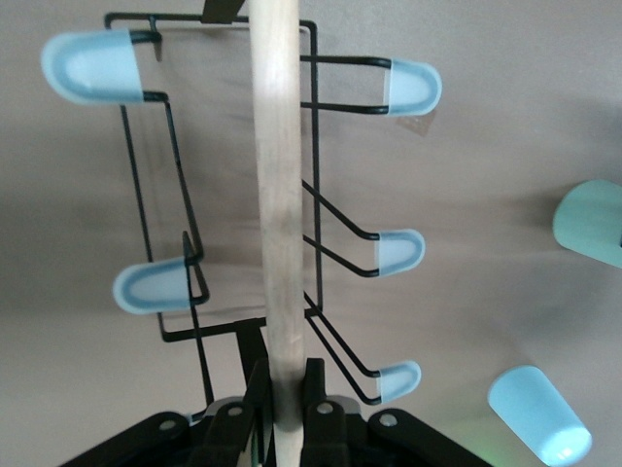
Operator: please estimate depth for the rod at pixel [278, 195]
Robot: approx. 11.5 cm
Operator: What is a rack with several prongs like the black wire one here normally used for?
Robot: It is normally used for holding or hanging items such as cups.
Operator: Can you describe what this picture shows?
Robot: A black wire rack with light blue pieces on its prongs stands behind a pale wooden rod, with a blue and a teal cup-like object off to the right on a plain light surface and black gripper parts at the bottom.
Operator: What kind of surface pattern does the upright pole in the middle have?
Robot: It has a pale, natural wood grain running along its length.
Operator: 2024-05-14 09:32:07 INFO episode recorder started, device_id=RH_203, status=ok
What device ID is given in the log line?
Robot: RH_203
